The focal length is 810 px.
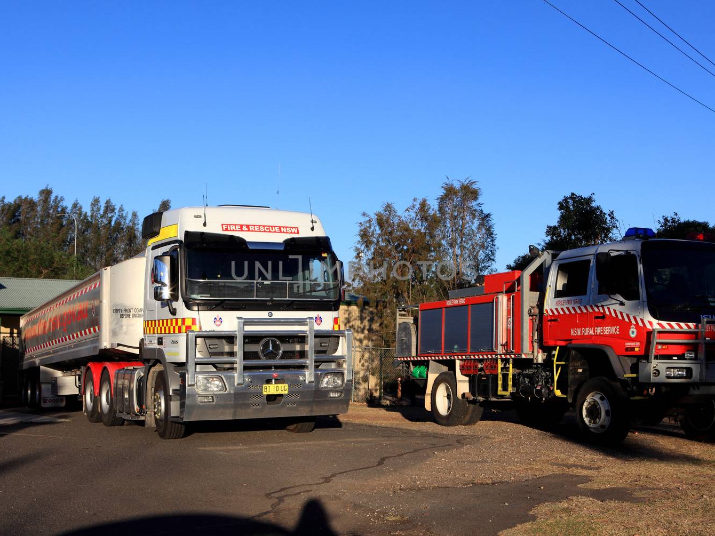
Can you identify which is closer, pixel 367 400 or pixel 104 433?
pixel 104 433

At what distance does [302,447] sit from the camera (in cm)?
1256

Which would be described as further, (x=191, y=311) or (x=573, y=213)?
(x=573, y=213)

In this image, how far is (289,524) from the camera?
728cm

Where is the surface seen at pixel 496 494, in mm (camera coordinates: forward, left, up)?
(8635, -1483, -2420)

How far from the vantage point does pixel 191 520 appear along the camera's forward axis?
7353 mm

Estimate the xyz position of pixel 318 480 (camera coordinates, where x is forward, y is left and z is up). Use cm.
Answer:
(952, 46, -250)

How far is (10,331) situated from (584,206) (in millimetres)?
22012

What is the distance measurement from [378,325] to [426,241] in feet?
10.6

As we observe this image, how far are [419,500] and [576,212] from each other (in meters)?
18.0

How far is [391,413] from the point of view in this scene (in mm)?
20381

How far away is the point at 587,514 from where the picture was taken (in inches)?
296

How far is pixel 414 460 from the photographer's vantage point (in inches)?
442

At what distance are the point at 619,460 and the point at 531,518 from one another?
13.8ft

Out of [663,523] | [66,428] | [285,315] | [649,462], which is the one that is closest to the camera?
[663,523]

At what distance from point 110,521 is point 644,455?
775 centimetres

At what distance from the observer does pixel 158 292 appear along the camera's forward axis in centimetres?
1278

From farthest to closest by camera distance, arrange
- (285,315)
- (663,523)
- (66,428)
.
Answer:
1. (66,428)
2. (285,315)
3. (663,523)

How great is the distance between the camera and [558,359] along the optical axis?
13.5 metres

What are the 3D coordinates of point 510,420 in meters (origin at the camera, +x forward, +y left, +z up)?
(18.26, -3.45, -3.43)

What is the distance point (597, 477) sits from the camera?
9.66m

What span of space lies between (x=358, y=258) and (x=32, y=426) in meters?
12.8

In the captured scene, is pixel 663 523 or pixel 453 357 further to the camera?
pixel 453 357
